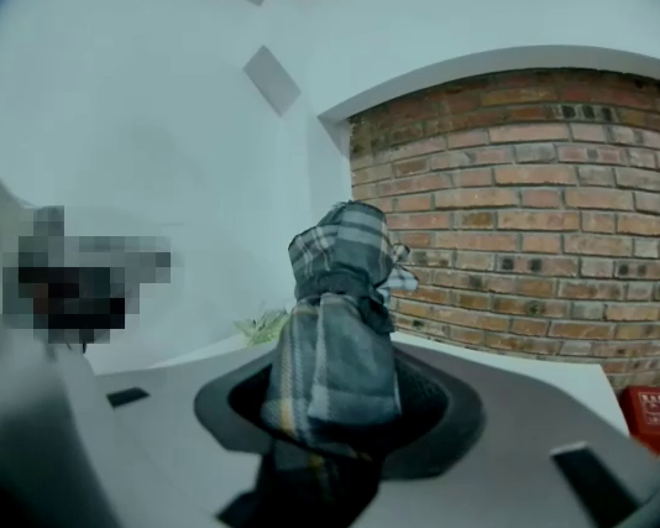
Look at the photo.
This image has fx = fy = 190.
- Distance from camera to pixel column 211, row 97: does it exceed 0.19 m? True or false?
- True.
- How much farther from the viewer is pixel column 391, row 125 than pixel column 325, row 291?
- 0.421 m.
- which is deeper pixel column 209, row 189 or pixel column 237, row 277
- Pixel column 237, row 277.
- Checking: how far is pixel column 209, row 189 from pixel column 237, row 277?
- 0.282 m.
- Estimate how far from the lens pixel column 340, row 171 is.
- 0.647 m.
